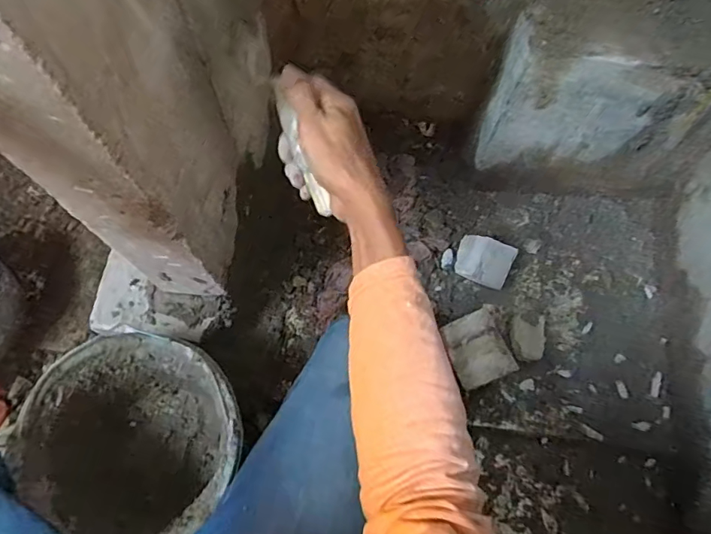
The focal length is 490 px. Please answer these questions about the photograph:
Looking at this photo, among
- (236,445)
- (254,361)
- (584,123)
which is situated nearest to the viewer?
(236,445)

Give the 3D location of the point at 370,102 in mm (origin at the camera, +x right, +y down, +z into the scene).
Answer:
(28, -294, 877)

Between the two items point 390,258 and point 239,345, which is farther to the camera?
point 239,345

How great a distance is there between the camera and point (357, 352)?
16.52 inches

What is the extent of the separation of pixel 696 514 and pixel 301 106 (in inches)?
30.83

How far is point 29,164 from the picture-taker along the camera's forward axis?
40.3 cm

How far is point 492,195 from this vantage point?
34.89 inches

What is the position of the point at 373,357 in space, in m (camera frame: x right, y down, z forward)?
(0.015, 0.074, 0.401)

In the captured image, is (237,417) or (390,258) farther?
(237,417)

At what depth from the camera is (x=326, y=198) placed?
0.467 m

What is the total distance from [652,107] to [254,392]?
2.320 ft

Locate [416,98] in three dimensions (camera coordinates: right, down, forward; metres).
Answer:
(0.107, -0.298, 0.864)

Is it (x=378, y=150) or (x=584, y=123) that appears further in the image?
(x=378, y=150)

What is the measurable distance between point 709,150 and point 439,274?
436mm

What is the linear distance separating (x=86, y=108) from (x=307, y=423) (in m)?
0.351

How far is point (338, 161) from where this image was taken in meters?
0.420

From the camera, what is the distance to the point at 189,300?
716 millimetres

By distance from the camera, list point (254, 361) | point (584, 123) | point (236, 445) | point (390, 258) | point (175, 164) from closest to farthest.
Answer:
point (390, 258) → point (175, 164) → point (236, 445) → point (584, 123) → point (254, 361)

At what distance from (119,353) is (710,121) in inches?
34.18

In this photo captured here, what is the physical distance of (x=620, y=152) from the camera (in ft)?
2.520

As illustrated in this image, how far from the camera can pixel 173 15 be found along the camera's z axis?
469mm

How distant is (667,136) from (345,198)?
1.846 feet

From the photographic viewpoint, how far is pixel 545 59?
0.609 m
